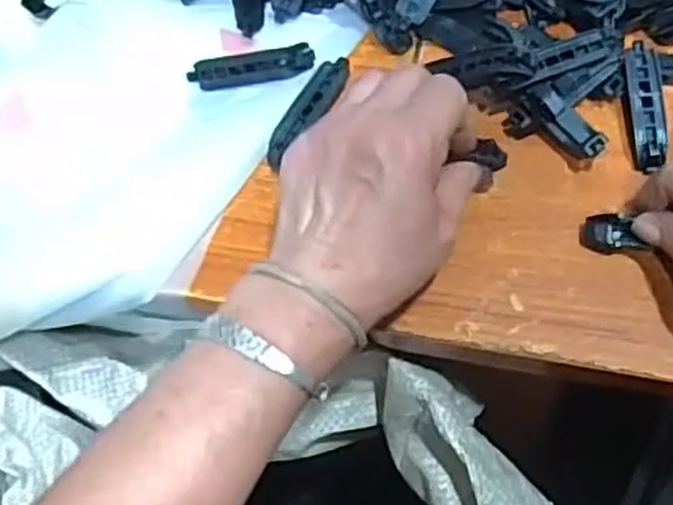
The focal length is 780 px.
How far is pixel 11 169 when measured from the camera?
45.6cm

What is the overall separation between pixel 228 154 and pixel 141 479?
0.210 m

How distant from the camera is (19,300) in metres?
0.425

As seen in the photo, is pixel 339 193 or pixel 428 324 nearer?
pixel 339 193

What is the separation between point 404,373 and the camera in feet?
1.402

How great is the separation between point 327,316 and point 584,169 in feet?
0.585

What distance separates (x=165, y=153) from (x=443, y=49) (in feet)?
0.570

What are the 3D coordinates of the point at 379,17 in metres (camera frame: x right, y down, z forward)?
(0.026, -0.140, 0.455)

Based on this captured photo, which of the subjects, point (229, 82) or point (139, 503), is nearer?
point (139, 503)

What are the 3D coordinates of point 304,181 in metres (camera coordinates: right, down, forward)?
(-0.013, -0.032, 0.349)

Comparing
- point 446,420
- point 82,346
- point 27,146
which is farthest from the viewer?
point 82,346

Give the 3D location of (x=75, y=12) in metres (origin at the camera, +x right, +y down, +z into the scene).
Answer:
(-0.155, -0.145, 0.488)

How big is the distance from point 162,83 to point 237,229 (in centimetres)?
10.6

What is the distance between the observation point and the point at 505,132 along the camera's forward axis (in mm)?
431

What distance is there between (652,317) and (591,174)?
8.6cm

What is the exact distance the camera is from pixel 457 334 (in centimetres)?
38.9

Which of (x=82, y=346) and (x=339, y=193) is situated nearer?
(x=339, y=193)

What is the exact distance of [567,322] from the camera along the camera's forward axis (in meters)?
0.382

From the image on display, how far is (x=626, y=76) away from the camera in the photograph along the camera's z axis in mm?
412

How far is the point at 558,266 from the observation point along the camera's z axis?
393mm

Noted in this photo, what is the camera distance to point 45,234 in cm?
44.4

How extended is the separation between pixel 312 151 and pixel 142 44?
0.612 ft

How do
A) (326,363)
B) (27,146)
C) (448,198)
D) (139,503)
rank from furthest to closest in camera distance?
(27,146) → (448,198) → (326,363) → (139,503)
